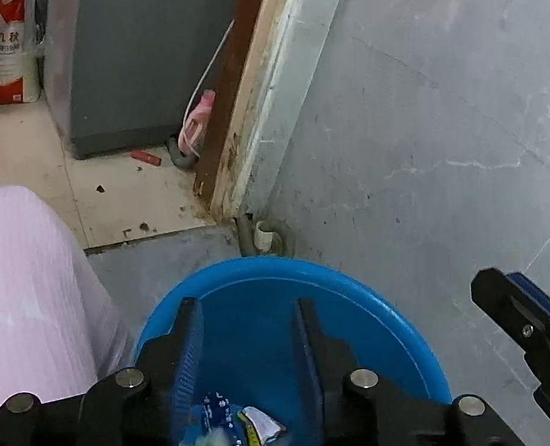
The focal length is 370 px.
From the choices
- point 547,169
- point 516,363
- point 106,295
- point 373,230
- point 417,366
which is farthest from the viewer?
point 373,230

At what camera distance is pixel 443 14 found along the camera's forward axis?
0.514 m

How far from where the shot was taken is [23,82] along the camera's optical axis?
1115 millimetres

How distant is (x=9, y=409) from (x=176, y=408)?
41 millimetres

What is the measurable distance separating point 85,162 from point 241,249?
559mm

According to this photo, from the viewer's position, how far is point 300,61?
29.77 inches

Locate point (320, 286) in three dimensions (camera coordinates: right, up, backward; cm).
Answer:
(4.5, -6.2, -35.4)

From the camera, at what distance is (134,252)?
32.69 inches

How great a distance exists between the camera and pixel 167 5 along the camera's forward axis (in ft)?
2.754

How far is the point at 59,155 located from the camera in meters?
1.000

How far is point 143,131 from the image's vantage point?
3.560 ft

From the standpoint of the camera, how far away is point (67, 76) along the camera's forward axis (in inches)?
33.36

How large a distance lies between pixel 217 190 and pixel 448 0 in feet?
2.325

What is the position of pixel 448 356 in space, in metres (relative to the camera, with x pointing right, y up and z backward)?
(0.343, -0.259, -0.627)

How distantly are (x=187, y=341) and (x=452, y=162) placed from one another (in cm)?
60.0

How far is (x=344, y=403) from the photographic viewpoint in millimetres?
76

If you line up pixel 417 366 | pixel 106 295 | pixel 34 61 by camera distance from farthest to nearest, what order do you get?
pixel 34 61, pixel 417 366, pixel 106 295

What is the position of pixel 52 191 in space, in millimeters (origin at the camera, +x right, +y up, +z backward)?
(-614, 85, -880)

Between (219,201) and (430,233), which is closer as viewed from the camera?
(430,233)

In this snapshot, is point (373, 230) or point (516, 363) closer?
point (516, 363)

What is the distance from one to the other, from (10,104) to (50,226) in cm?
138.5

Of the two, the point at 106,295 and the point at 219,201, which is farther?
the point at 219,201
